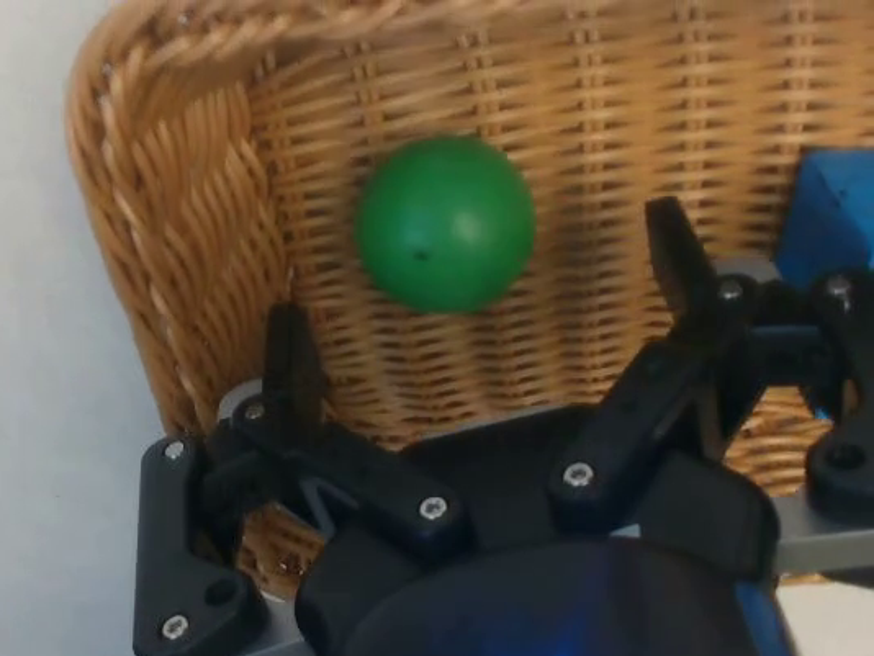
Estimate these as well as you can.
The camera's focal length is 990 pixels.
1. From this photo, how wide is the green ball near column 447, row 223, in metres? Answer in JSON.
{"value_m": 0.047}
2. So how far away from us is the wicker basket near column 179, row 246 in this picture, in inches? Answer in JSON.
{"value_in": 9.3}
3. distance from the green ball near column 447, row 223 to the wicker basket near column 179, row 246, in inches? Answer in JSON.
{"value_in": 2.6}
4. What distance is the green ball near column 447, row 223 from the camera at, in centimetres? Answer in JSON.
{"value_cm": 24.2}
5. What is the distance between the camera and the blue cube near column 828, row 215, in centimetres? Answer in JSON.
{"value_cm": 24.3}
